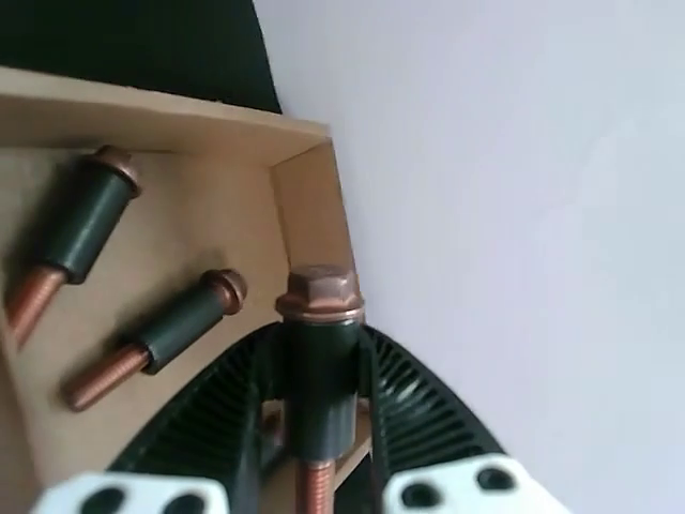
### Depth order question: does the clamped bolt seen at x=319, y=292 come after the cardboard box seen at x=305, y=198 going away from the camera? Reply YES or NO.
NO.

### Does the camera see the point at x=560, y=30 from a shorter distance than the point at x=450, y=136? Reply YES or NO.
YES.

### Determine the distance from the plain white wall seen at x=515, y=161 to the clamped bolt seen at x=319, y=292. In inches, please.
6.2 in.

